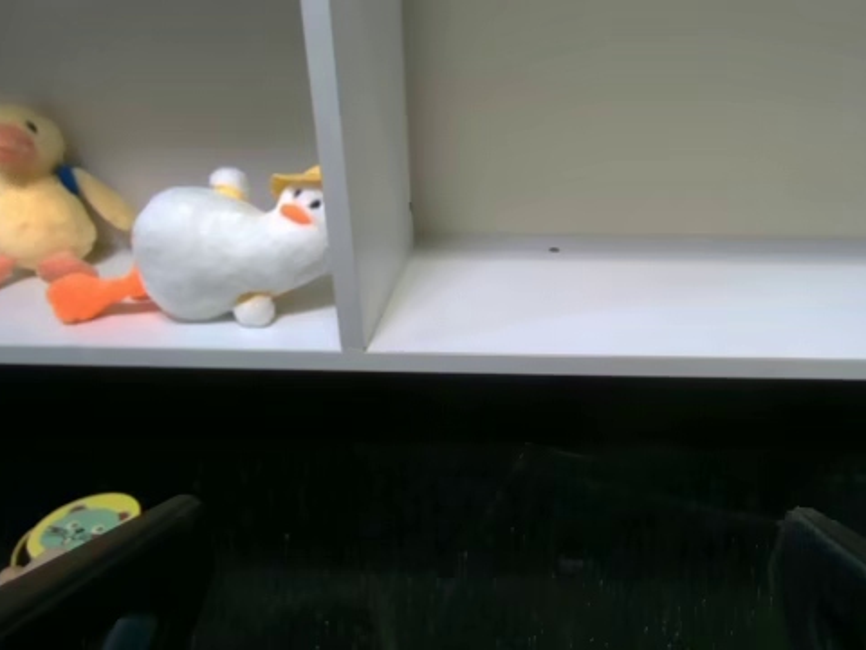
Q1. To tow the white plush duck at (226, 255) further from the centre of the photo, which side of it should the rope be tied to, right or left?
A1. Left.

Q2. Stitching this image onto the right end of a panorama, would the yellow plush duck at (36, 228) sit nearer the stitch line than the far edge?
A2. Yes.

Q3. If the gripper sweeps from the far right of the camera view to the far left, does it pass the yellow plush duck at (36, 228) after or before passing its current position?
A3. After.

